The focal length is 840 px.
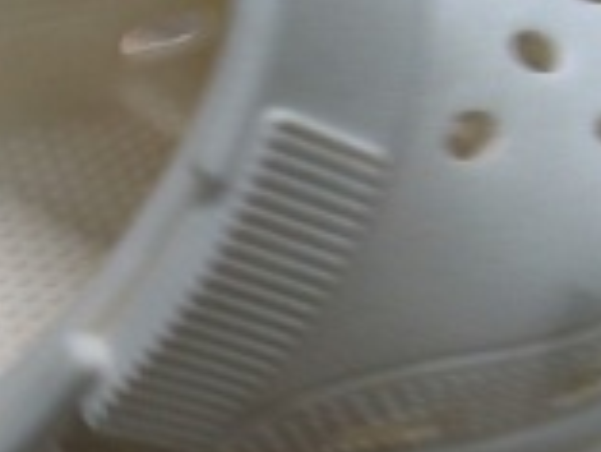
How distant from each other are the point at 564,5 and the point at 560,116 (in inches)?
0.76

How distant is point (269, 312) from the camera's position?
3.32 inches

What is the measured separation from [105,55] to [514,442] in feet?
0.319

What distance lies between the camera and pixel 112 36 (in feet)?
0.501

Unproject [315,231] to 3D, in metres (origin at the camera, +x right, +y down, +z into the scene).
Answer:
(0.001, 0.001, 0.083)

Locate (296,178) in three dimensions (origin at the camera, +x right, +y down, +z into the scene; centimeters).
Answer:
(-0.1, -0.4, 8.0)

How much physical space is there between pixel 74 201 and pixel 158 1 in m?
0.041

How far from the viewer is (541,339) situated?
0.117 meters

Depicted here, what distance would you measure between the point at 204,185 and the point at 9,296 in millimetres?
88

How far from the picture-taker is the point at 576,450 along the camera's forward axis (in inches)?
5.54

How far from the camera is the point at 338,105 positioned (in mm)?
82

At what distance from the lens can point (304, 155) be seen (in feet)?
0.262

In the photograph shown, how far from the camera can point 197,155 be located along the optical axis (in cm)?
7.9

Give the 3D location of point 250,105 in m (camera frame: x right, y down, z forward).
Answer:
(-0.005, -0.011, 0.078)

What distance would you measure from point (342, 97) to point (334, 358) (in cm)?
3.3

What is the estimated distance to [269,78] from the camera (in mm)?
78

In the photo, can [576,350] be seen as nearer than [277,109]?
No

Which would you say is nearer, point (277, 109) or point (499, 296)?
point (277, 109)

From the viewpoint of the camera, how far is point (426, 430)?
0.400 feet

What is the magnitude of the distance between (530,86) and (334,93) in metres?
0.046
